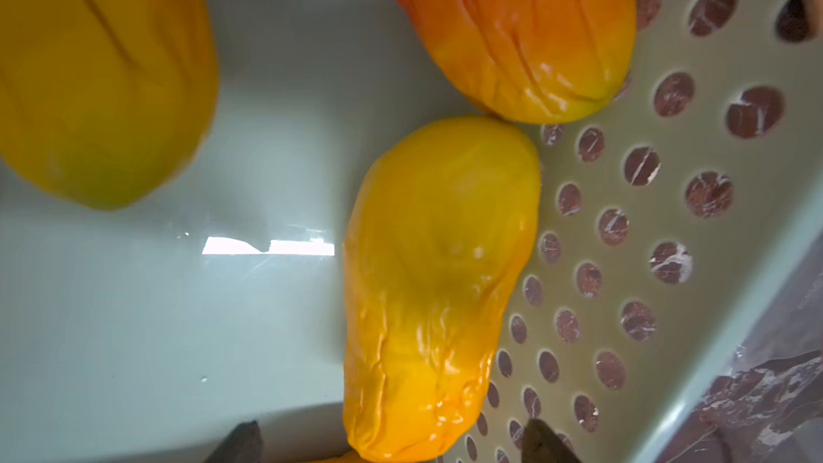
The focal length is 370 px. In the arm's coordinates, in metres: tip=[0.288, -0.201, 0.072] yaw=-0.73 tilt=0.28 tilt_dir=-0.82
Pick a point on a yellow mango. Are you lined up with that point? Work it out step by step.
Yellow mango: pixel (444, 214)
Where the gripper would land: (376, 392)
Error right in the image ≈ 0.018 m
Error up in the image ≈ 0.051 m
Image right, in the arm's axes = (cos(yaw), sin(yaw)) = (cos(-0.73), sin(-0.73)) = (0.745, -0.667)
Image up, in the arm's axes = (-sin(yaw), cos(yaw)) = (0.667, 0.745)
Move = error right × image right + error up × image up = 0.018 × (0.745, -0.667) + 0.051 × (0.667, 0.745) = (0.047, 0.026) m
New position = tip + move = (0.288, -0.201) + (0.047, 0.026) = (0.335, -0.175) m
Length of the move = √(0.047² + 0.026²) = 0.054 m
Lined up (within 0.02 m)? 0.054 ≥ 0.02, so no
